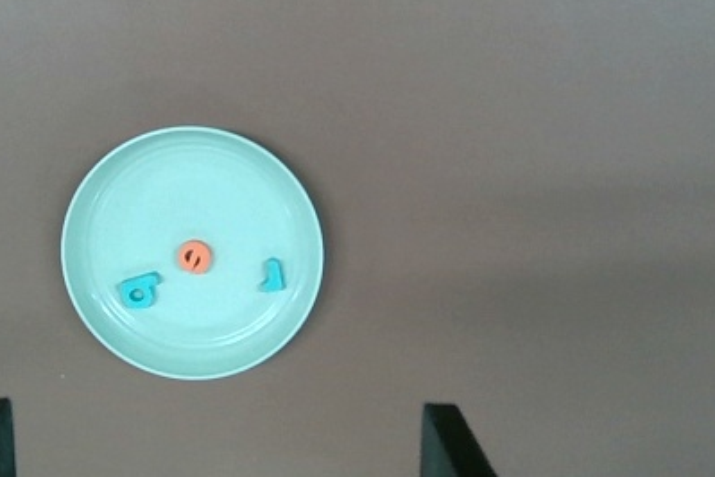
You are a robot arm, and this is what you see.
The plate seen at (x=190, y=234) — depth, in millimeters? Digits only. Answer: 542
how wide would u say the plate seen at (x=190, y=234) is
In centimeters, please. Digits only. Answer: 19.8
